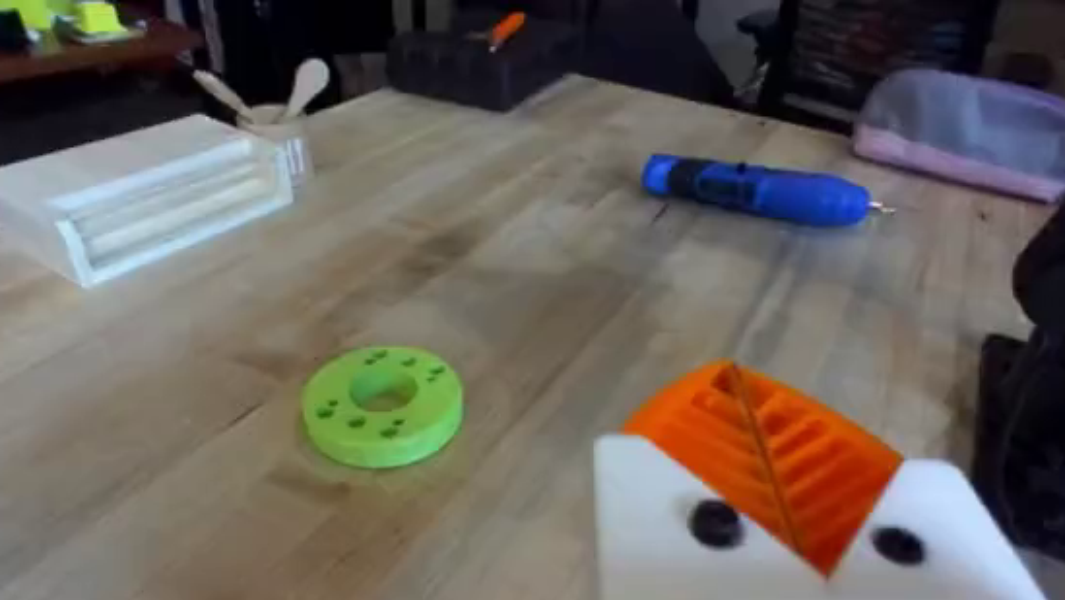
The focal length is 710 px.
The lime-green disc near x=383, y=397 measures 9 cm across.
